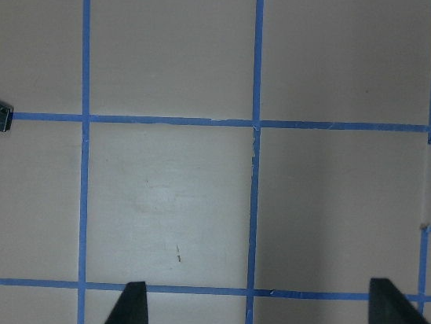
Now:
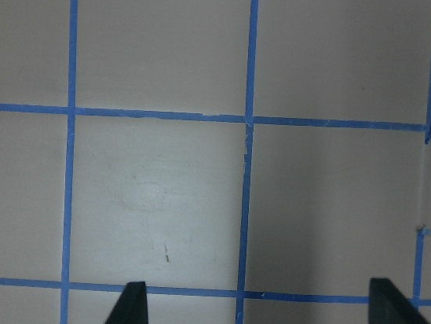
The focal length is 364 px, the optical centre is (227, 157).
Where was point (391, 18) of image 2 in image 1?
[392, 22]
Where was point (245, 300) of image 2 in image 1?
[254, 297]
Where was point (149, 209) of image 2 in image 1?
[161, 211]
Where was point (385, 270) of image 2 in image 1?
[391, 268]
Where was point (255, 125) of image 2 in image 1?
[262, 129]
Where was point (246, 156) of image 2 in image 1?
[254, 159]
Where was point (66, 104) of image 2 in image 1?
[80, 112]
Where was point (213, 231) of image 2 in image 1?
[223, 232]
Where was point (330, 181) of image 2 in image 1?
[336, 181]
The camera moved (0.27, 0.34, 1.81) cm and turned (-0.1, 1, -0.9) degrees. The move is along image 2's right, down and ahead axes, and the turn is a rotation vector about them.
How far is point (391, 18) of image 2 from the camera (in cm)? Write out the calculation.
Match in image 1: (392, 22)
Lens distortion: small
Without the rotation = (392, 22) rotated by (0.1, -1, 0.9) degrees = (387, 25)
Disparity in y = 25 - 18 = 7 px, too small to triangulate
Estimated depth ≈ 48.4 cm
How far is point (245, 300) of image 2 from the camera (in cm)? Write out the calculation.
Match in image 1: (254, 297)
Lens distortion: small
Without the rotation = (254, 297) rotated by (0.1, -1, 0.9) degrees = (245, 296)
Disparity in y = 296 - 300 = -4 px, too small to triangulate
Estimated depth ≈ 50.2 cm
